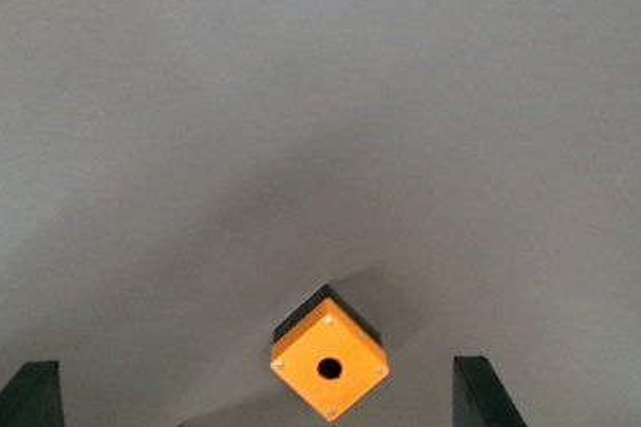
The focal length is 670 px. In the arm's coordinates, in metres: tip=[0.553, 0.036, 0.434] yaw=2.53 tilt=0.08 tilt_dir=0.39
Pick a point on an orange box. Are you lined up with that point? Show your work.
Orange box: at (329, 358)
Spot straight below the gripper: (305, 107)
Offset right in the image: about 0.020 m
Offset up in the image: about -0.217 m
Image right, in the arm's axes = (cos(yaw), sin(yaw)) = (cos(2.53), sin(2.53)) = (-0.819, 0.574)
Image up, in the arm's axes = (-sin(yaw), cos(yaw)) = (-0.574, -0.819)
Move = offset right * image right + offset up * image up = 0.020 * (-0.819, 0.574) + (-0.217) * (-0.574, -0.819) = (0.108, 0.189) m
Target = tip + move = (0.553, 0.036) + (0.108, 0.189) = (0.661, 0.225) m
Distance to move = sqrt(0.108^2 + 0.189^2) = 0.218 m
Lined up (within 0.02 m)? 0.218 >= 0.02, so no
